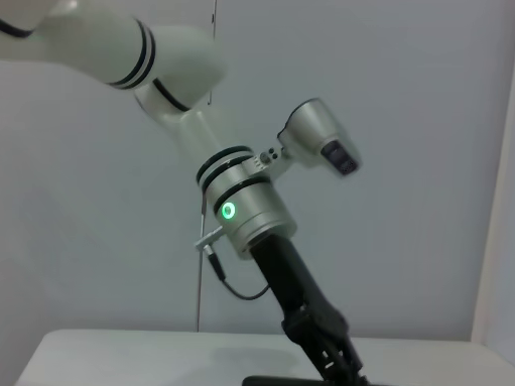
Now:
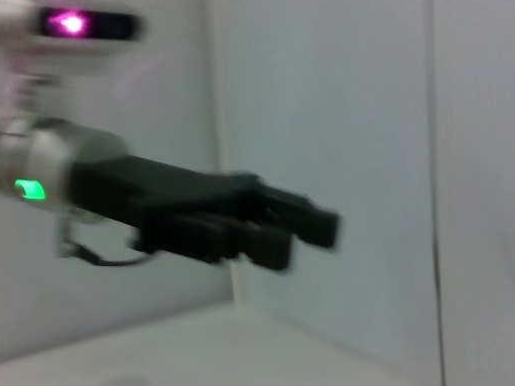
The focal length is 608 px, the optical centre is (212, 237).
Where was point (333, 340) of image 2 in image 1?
out of view
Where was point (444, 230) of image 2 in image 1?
out of view
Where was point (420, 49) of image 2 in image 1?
out of view
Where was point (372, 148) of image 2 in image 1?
out of view
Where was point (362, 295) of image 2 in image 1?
out of view
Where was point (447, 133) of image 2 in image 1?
out of view
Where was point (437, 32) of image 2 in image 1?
out of view
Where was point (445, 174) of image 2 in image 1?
out of view
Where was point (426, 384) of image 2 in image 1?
out of view
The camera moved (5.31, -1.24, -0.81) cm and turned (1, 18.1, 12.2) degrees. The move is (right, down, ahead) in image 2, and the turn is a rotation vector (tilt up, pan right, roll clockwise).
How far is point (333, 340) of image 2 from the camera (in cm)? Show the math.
Same point in image 1: out of view, so can't triangulate
Depth: about 70.9 cm
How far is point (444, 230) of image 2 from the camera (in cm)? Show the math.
Same point in image 1: out of view, so can't triangulate
Depth: about 54.2 cm
